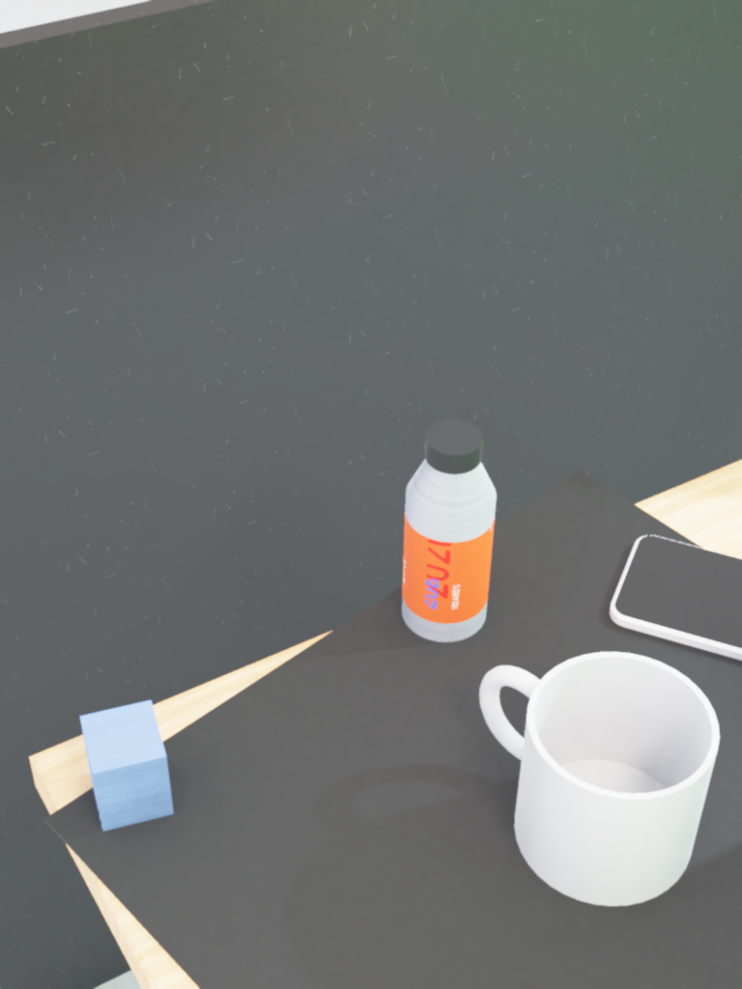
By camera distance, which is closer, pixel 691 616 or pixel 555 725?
pixel 555 725

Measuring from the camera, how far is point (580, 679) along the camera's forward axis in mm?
737

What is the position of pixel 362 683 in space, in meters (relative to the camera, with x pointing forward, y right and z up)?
(0.826, -0.005, -0.104)

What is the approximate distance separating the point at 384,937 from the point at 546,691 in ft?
0.46

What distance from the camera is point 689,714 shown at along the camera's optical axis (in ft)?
2.38

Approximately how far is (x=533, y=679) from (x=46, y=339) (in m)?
0.45

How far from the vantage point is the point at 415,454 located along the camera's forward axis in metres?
1.27

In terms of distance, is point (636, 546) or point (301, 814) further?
point (636, 546)

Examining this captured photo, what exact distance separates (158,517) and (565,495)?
14.06 inches

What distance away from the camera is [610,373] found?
134.6cm

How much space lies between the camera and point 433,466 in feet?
2.57

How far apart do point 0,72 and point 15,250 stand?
0.12m

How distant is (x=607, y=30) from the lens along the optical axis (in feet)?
3.63

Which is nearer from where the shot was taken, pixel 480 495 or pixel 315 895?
pixel 315 895

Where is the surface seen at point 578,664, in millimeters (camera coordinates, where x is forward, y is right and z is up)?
(728, 101, -82)

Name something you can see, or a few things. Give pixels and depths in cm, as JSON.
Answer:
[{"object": "mug", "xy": [613, 748], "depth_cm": 77.5}, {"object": "block", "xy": [128, 765], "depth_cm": 72.4}]

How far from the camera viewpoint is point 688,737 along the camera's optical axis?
0.73 meters

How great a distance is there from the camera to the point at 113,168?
95.8 centimetres
